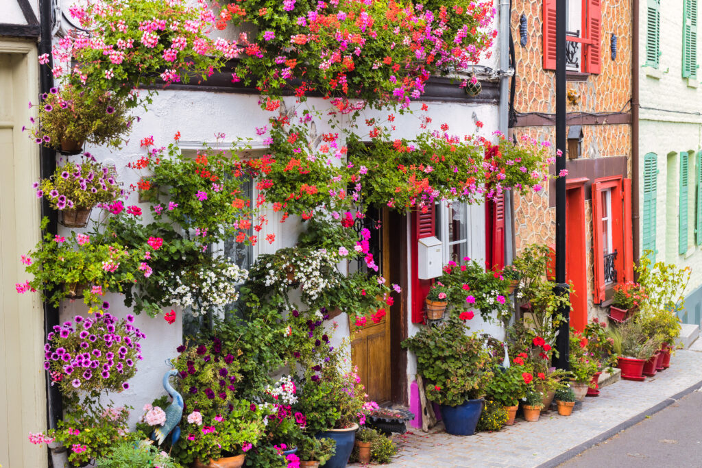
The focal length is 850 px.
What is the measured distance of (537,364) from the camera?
29.8 ft

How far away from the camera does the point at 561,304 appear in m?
9.28

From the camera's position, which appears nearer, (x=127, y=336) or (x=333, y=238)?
(x=127, y=336)

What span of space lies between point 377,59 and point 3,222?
3056 millimetres

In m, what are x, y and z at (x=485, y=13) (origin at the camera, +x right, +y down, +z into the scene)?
(1.25, -2.06, 7.93)

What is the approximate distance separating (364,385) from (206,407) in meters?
2.68

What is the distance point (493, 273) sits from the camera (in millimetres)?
8711

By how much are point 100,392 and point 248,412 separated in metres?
1.09

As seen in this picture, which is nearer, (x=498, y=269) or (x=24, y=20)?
(x=24, y=20)

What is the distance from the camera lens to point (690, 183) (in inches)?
634

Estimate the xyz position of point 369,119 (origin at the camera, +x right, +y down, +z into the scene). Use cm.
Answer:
(17, -101, 751)

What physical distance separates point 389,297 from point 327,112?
1939 mm

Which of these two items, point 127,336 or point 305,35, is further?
point 305,35

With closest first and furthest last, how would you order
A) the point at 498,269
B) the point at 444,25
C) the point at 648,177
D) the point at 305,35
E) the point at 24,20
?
the point at 24,20, the point at 305,35, the point at 444,25, the point at 498,269, the point at 648,177

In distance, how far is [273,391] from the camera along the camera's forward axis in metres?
6.07

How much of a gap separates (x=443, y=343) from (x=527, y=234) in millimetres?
2548

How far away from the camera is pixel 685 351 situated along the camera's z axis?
13242 mm

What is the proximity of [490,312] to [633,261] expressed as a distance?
504cm

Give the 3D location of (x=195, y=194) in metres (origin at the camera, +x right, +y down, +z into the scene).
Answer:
(-1.01, -0.26, 5.52)

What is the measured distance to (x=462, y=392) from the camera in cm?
809

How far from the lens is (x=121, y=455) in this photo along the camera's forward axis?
195 inches

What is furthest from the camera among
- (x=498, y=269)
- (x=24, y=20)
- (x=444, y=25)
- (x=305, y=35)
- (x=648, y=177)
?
(x=648, y=177)

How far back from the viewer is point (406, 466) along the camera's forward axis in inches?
277
